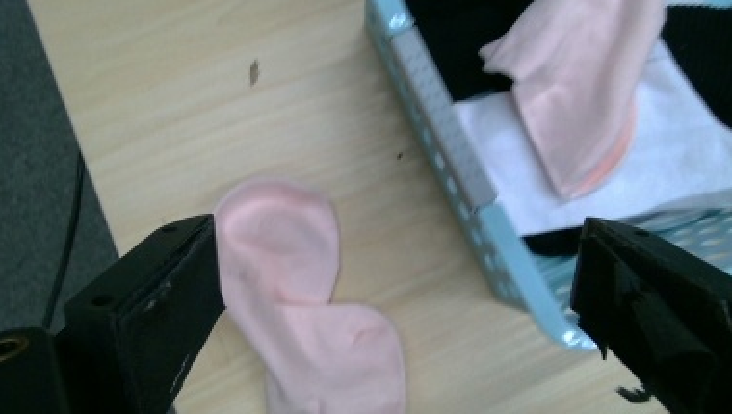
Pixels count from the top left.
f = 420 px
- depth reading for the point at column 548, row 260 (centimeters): 24.1
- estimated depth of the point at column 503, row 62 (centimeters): 21.2
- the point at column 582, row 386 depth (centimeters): 23.7
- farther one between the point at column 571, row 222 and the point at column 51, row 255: point at column 51, row 255
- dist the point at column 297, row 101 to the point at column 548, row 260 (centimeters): 17.5
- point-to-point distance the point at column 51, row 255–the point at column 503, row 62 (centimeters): 94.8
